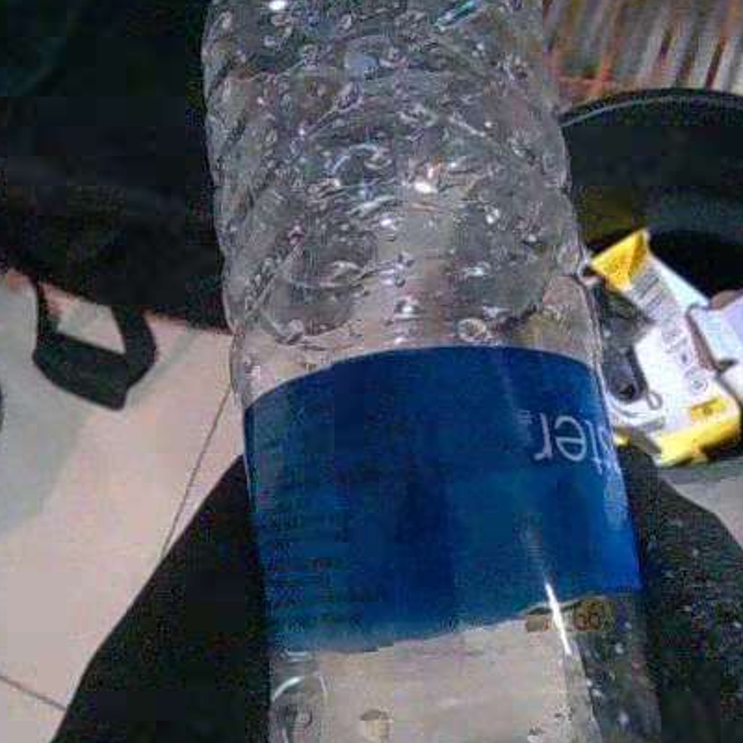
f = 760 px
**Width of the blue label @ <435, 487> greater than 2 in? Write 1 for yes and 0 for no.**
0

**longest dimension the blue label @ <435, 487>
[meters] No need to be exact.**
At full length, the blue label @ <435, 487> measures close to 0.04 m.

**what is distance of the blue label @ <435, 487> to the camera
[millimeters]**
The depth of the blue label @ <435, 487> is 69 mm.

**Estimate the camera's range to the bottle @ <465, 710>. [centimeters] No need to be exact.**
Measured from the camera, the bottle @ <465, 710> is 7 cm away.

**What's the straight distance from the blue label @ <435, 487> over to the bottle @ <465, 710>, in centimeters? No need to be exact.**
The 3D distance between the blue label @ <435, 487> and the bottle @ <465, 710> comes to 2 cm.

